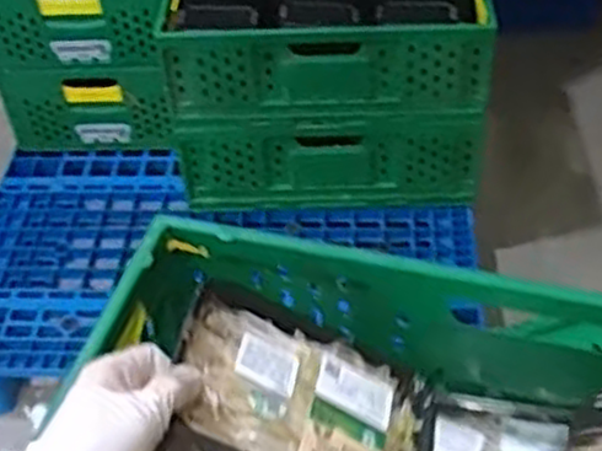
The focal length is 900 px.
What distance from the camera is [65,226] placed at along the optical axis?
1.93 metres

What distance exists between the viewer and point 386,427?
0.58 meters

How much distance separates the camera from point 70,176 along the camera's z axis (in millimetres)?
1992

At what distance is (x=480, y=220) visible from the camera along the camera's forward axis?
201.0cm

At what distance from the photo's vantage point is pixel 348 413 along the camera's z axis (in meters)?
0.57

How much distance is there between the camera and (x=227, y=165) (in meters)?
1.80

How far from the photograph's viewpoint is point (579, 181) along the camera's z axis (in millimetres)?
2107

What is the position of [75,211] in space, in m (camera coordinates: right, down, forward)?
(-0.481, -0.029, 1.953)

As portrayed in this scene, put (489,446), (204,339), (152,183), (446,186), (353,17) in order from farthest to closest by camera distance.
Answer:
(152,183)
(446,186)
(353,17)
(489,446)
(204,339)

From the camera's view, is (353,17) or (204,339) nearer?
(204,339)

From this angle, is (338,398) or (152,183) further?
(152,183)

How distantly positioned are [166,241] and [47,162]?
55.30 inches

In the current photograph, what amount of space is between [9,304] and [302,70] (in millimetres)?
719

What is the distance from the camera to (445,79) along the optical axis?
1636 millimetres

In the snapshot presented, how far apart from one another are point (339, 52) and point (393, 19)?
11.7 centimetres

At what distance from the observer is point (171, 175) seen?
1.97 m

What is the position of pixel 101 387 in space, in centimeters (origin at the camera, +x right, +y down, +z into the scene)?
(-10.7, 8.7, 49.0)

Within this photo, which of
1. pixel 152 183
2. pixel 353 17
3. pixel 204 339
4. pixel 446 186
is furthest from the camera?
pixel 152 183

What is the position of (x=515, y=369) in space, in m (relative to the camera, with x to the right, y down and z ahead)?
(0.171, 0.115, 0.714)

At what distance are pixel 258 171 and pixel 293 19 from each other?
1.100ft

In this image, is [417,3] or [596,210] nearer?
[417,3]

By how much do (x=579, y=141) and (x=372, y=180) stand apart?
68.7cm

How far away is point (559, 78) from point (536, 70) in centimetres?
8.2
